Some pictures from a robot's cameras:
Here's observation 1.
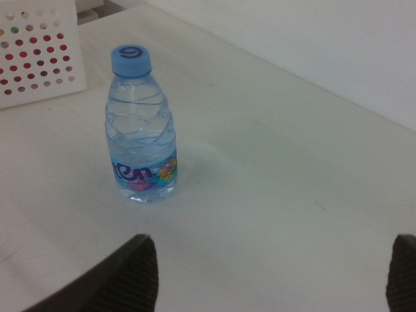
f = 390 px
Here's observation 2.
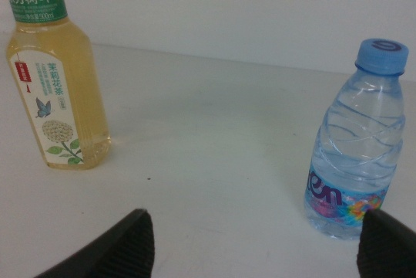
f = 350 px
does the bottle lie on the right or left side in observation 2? Right.
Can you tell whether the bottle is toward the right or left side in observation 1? Left.
